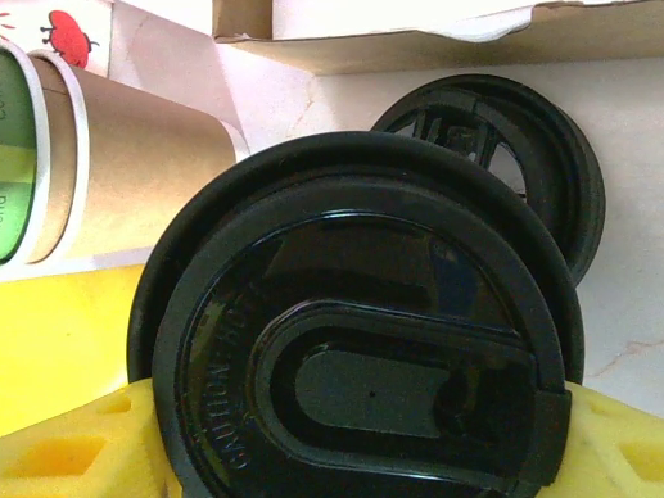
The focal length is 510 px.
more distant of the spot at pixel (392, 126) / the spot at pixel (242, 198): spot at pixel (392, 126)
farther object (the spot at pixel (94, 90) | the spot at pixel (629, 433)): spot at pixel (94, 90)
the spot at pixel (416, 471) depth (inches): 3.4
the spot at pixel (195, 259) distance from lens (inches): 3.3
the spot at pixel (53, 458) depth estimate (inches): 3.0
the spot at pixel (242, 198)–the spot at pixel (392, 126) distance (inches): 3.5
